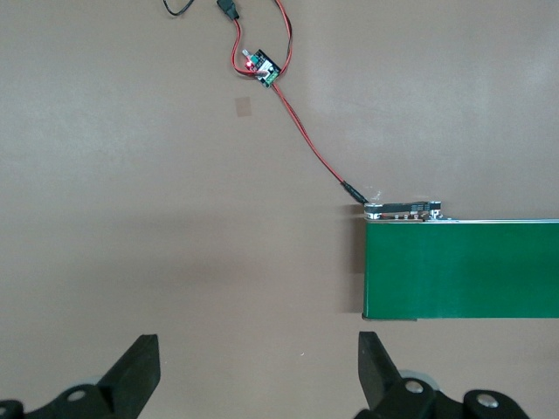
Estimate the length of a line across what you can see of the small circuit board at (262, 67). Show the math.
True span ≈ 6.7 cm
Edge pixels: (244, 49), (274, 80)
Span in pixels = √((274 − 244)² + (80 − 49)²) = 43 px
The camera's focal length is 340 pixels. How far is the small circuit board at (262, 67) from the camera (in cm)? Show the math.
Distance = focal length × true span ÷ span in pixels = 340 × 6.7 ÷ 43 = 53.0 cm
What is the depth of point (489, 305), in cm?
50.4
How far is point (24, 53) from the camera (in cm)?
53.5
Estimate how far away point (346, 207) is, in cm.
55.9
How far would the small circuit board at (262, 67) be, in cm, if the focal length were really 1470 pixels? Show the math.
Distance = focal length × true span ÷ span in pixels = 1470 × 6.7 ÷ 43 = 229.0 cm
